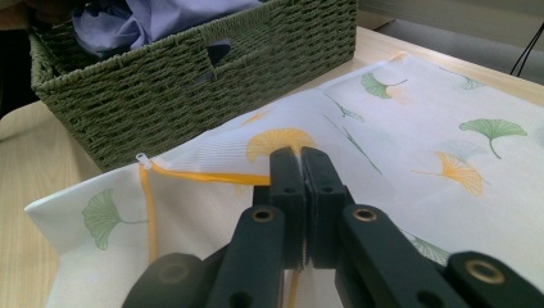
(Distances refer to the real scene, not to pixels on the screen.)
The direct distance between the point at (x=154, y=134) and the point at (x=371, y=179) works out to 8.9 inches.
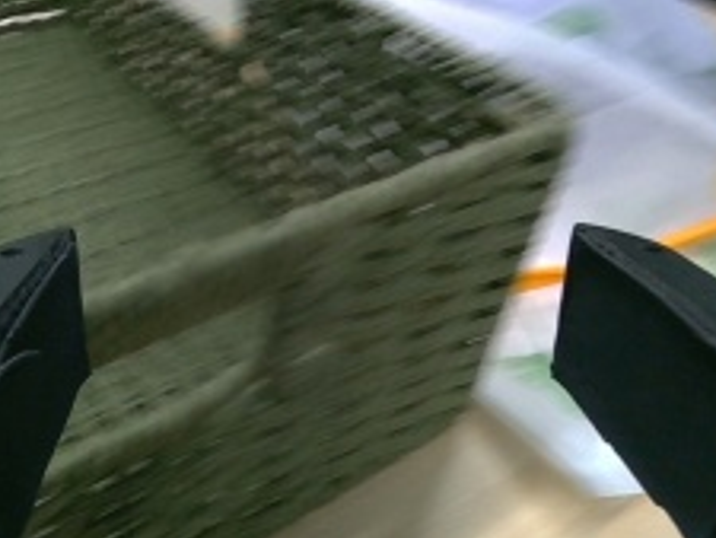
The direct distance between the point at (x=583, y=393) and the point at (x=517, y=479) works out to 5.9 inches.
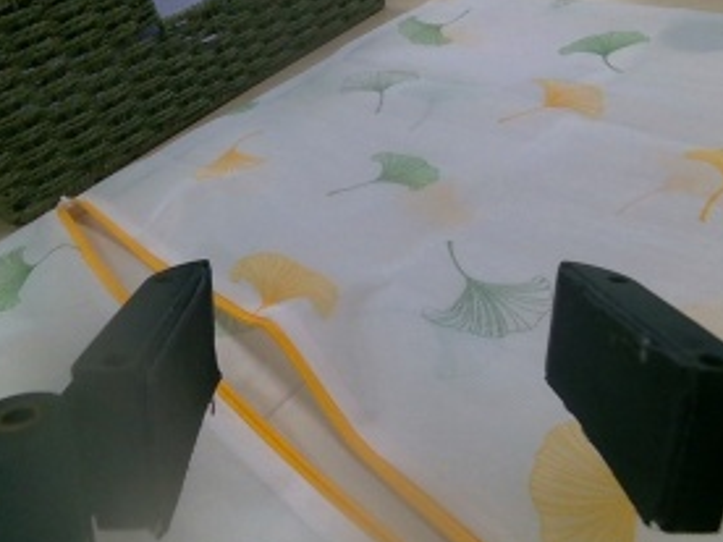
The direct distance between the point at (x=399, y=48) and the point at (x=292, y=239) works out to 9.2 inches.
